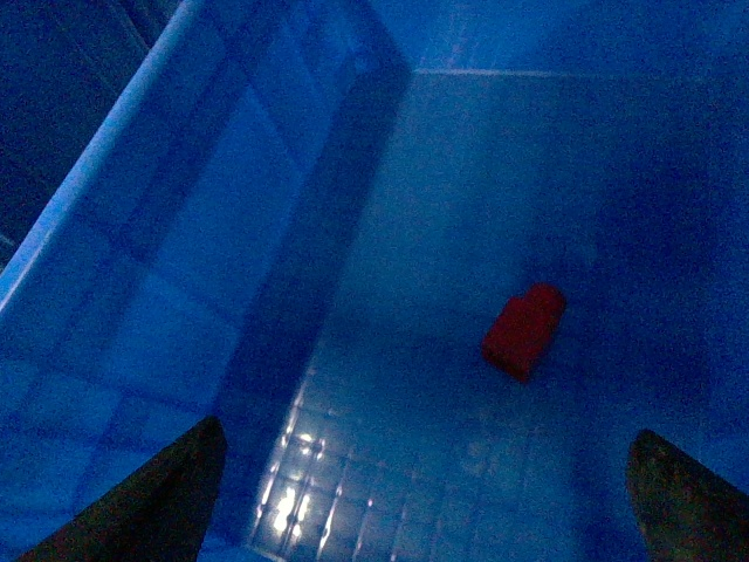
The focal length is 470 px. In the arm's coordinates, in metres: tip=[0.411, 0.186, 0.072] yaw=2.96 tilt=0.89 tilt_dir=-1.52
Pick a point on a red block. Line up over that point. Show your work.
Red block: at (519, 338)
Spot straight below the gripper: (491, 436)
Error right in the image ≈ 0.020 m
Error up in the image ≈ 0.052 m
Image right, in the arm's axes = (cos(yaw), sin(yaw)) = (cos(2.96), sin(2.96)) = (-0.984, 0.181)
Image up, in the arm's axes = (-sin(yaw), cos(yaw)) = (-0.181, -0.984)
Move = error right · image right + error up · image up = 0.020 · (-0.984, 0.181) + 0.052 · (-0.181, -0.984) = (-0.029, -0.048) m
Target = tip + move = (0.411, 0.186) + (-0.029, -0.048) = (0.382, 0.138) m
Length of the move = √((-0.029)² + (-0.048)²) = 0.056 m
Already lined up (within 0.02 m)? 0.056 ≥ 0.02, so no
